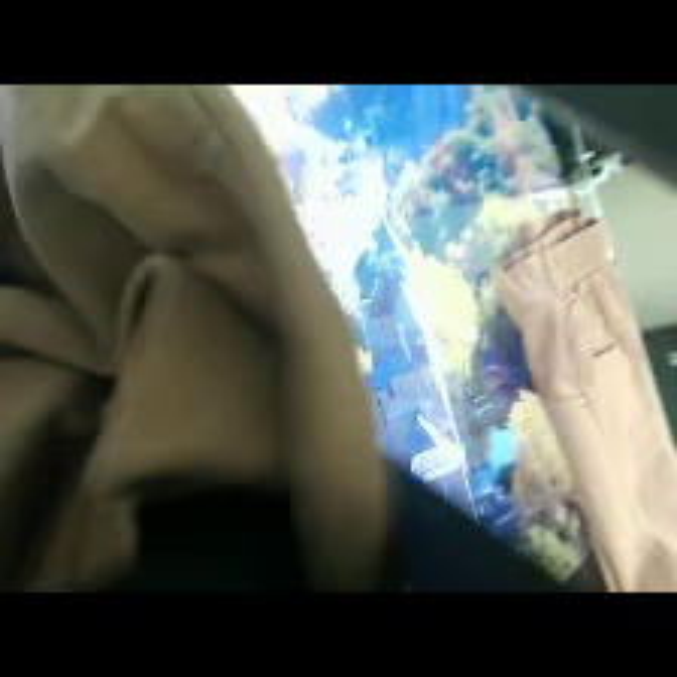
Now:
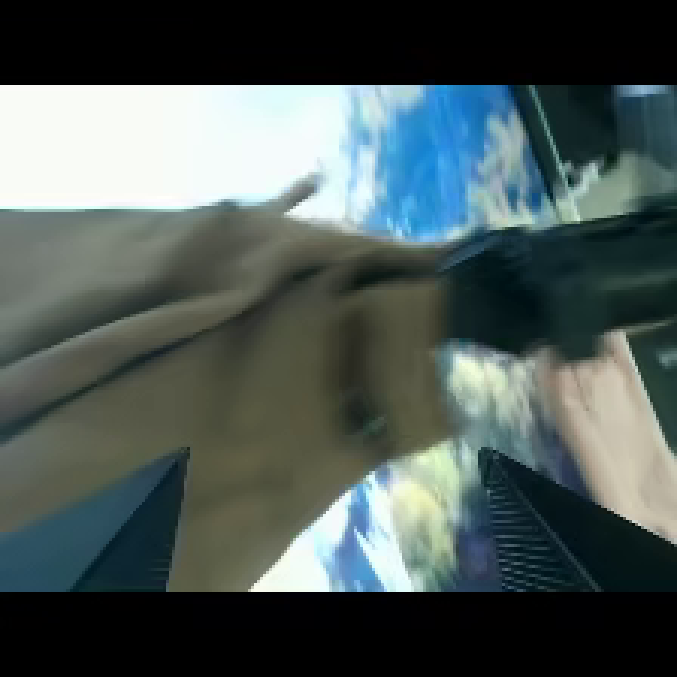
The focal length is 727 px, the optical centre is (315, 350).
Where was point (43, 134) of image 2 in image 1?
out of view
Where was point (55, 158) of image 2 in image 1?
out of view
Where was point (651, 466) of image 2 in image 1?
[652, 472]
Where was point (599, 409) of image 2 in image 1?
[597, 398]
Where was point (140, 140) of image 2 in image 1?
out of view
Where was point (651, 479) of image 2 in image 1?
[651, 486]
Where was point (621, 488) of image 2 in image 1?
[614, 494]
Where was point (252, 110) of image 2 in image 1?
out of view
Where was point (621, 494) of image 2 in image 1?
[613, 502]
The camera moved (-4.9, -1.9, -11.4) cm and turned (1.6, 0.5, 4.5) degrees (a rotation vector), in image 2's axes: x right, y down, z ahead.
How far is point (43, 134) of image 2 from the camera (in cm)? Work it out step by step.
Match in image 1: out of view, so can't triangulate
Depth ≈ 36.8 cm
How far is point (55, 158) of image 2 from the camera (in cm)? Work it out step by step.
Match in image 1: out of view, so can't triangulate
Depth ≈ 36.9 cm
